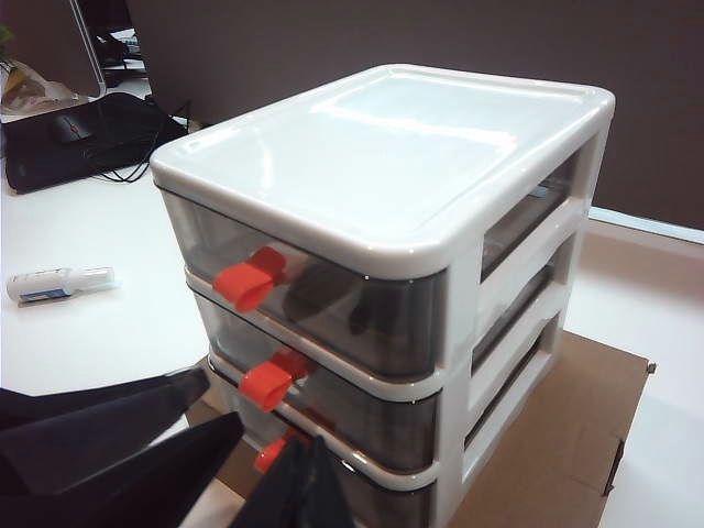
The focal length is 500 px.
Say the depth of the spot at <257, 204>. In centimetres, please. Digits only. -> 16.7
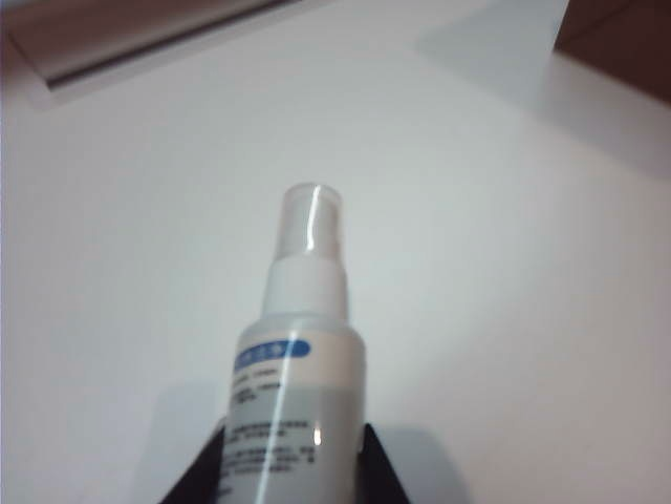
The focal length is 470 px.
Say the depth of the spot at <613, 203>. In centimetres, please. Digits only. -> 24.3
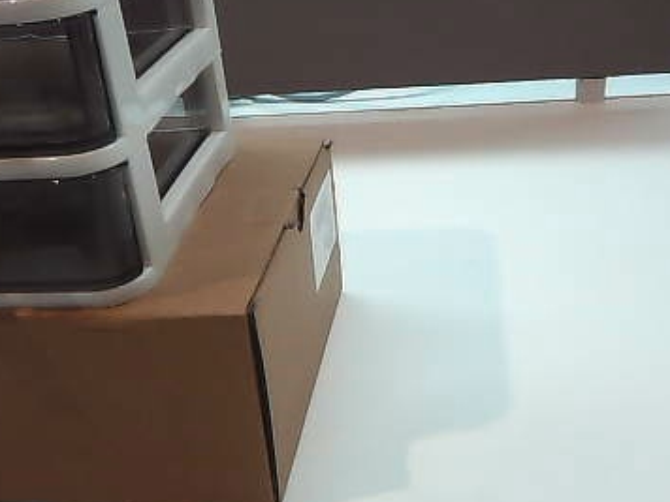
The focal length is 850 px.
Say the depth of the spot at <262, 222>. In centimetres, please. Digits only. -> 35.3
